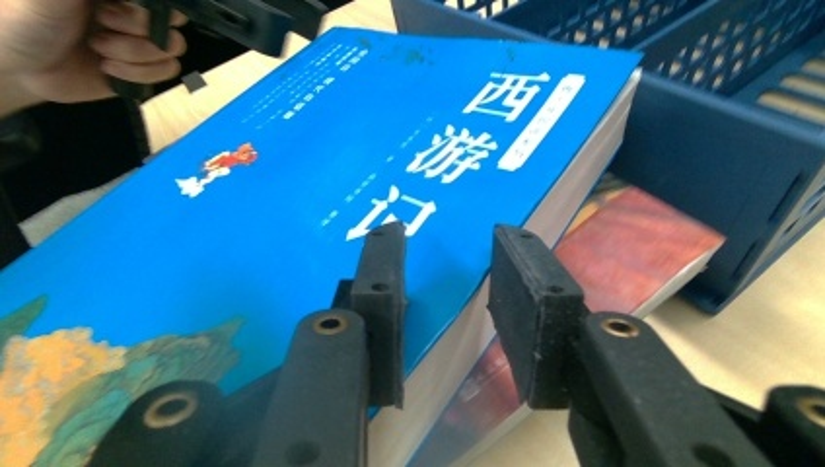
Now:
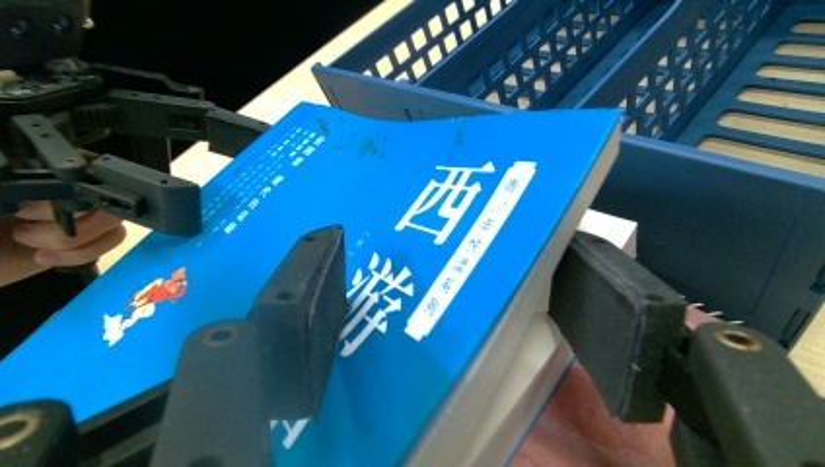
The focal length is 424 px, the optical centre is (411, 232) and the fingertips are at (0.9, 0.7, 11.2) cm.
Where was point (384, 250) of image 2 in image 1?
[457, 123]
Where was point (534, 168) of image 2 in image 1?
[583, 79]
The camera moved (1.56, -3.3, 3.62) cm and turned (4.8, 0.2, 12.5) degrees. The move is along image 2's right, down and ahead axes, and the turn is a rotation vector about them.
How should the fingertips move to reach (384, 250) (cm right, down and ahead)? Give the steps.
Same point in image 1: (457, 123)
Lens distortion: small
Without the rotation = (457, 123) rotated by (-4.8, -0.2, -12.5) degrees = (434, 153)
Shift in y = 153 − 250 = -97 px
Pixels from centre = 153 − 232 = -79 px
Depth = (focal length × move down − pixels from centre × move ahead) / shift = (424 × (-3.3) − (-79) × 3.62) / (-97) = (-1399.2 − (-285.98)) / (-97) = -1113.22 / (-97) = 11.5 cm
Right of the camera = (x − centre x) × depth / focal length = (384 − 411) × 11.5 / 424 = -0.7 cm
Down from the camera = (y − centre y) × depth / focal length = (250 − 232) × 11.5 / 424 = 0.5 cm
From the fingertips = (right, down, depth) − fingertips = (-0.7, 0.5, 11.5) − (0.9, 0.7, 11.2) = (-1.6, -0.2, 0.3) cm
Between the fingers? yes
